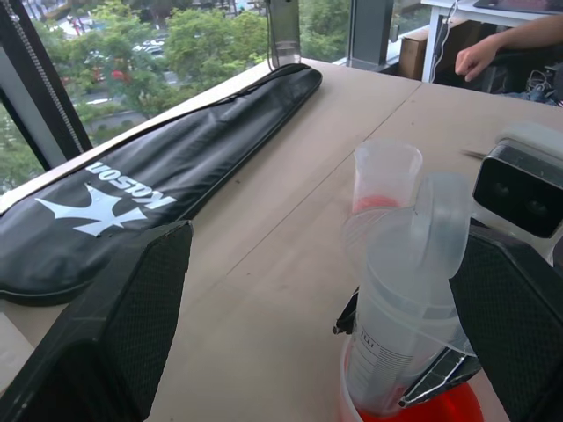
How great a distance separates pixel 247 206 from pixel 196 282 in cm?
12.9

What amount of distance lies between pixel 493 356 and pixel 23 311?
16.20 inches

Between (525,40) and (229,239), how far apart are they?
3.157 feet

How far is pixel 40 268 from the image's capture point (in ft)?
1.16

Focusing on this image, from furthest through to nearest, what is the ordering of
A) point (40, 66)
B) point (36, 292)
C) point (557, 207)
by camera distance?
point (40, 66) > point (36, 292) > point (557, 207)

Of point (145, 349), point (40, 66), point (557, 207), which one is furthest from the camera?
point (40, 66)

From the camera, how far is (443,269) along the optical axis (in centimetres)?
10.0

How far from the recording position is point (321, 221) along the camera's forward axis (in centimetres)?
42.5

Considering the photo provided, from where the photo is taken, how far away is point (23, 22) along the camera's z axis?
2.011ft

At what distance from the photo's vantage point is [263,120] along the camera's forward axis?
0.56 meters

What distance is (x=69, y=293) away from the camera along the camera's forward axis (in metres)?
0.34

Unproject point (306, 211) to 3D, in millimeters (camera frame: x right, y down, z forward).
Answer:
(33, -1, 439)

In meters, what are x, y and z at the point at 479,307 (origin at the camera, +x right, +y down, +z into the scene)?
(0.047, 0.022, 0.081)

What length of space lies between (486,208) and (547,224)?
28 mm

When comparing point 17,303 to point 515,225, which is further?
point 17,303

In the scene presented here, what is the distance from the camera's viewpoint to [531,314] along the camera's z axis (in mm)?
65

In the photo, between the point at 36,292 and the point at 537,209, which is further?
the point at 36,292

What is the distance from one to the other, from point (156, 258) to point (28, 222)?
0.42 m

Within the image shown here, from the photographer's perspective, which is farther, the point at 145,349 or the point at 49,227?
the point at 49,227

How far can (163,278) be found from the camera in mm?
80

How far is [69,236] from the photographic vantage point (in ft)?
1.26

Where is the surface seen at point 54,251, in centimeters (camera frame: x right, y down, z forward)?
(-24.1, 4.2, 36.7)

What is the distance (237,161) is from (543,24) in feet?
3.06
